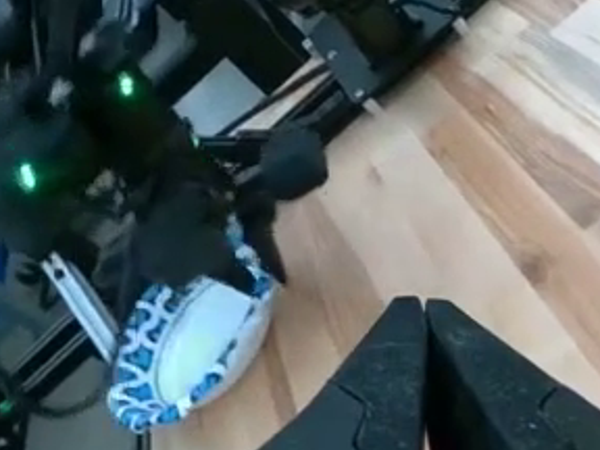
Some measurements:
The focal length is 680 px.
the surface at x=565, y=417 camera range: 6.3 cm
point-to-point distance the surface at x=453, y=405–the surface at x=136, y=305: 58.1 cm
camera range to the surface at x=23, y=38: 38.4 cm
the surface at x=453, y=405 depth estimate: 7.8 cm
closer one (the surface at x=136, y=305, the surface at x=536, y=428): the surface at x=536, y=428
